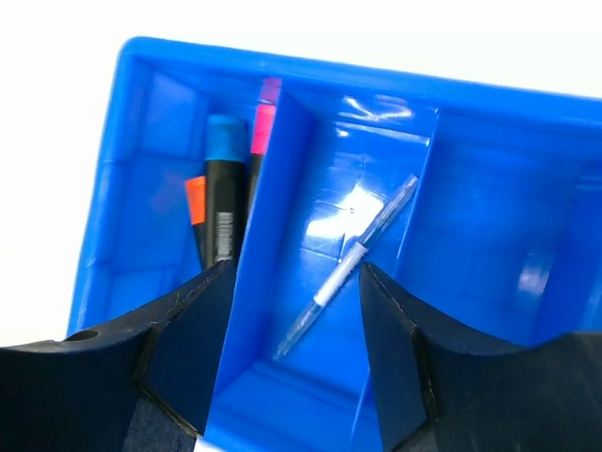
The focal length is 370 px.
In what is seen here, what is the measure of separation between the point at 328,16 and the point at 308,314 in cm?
20.2

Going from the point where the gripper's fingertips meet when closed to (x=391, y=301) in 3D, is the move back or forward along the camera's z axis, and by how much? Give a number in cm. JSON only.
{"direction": "back", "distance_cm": 5.0}

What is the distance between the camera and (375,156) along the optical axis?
0.237 metres

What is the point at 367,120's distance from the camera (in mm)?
220

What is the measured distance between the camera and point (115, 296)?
9.02 inches

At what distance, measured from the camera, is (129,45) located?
19.6 cm

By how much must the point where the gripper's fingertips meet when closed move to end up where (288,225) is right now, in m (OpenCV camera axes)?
(-0.008, -0.018, 0.101)

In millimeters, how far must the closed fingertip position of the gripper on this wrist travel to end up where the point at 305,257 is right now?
103

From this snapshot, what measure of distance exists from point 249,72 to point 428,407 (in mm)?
163

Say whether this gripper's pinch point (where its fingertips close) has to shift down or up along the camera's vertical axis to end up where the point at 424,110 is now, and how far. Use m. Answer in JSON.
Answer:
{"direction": "up", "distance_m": 0.072}

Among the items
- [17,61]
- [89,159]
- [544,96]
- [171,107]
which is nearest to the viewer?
[544,96]

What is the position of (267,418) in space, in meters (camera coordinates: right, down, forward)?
(-0.023, 0.108, 0.203)

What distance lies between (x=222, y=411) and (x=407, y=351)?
0.526ft

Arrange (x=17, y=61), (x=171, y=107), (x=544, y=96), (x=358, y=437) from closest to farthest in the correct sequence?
(x=544, y=96)
(x=358, y=437)
(x=171, y=107)
(x=17, y=61)

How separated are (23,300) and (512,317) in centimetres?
40.4

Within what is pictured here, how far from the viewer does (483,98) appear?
147 mm

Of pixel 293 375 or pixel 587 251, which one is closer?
pixel 587 251

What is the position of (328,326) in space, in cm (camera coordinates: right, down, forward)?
(1.3, 6.9, 24.9)

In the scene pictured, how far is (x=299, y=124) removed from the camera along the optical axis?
22.6cm

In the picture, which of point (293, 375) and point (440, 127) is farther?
point (293, 375)

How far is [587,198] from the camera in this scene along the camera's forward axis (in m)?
0.194

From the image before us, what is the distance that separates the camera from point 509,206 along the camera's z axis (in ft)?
0.707

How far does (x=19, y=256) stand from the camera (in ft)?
1.113

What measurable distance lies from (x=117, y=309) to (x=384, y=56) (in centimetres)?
23.6

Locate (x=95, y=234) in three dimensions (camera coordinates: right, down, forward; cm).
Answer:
(-12.1, 0.7, 20.8)

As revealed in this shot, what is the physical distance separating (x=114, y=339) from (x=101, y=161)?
16.5 cm

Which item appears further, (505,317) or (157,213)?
(157,213)
